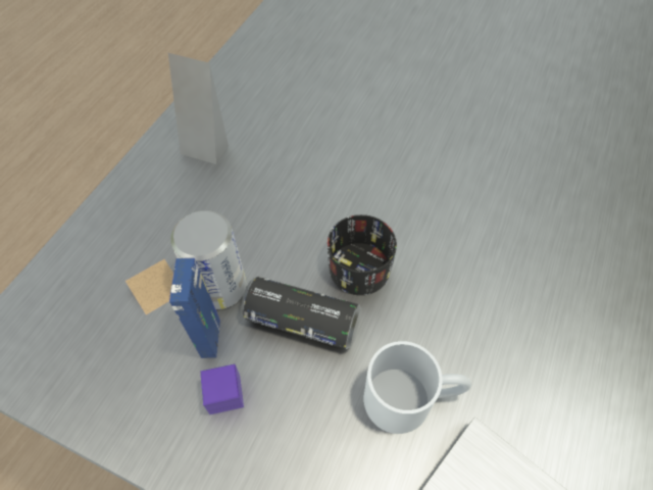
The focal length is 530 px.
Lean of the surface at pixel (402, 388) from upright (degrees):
90°
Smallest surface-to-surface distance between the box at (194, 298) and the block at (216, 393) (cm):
2.6 cm
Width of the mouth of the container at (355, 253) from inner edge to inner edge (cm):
8.0 cm
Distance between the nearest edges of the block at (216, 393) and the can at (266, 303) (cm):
5.9 cm
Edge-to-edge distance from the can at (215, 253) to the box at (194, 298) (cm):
1.3 cm
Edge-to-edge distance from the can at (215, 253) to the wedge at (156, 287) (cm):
1.2 cm
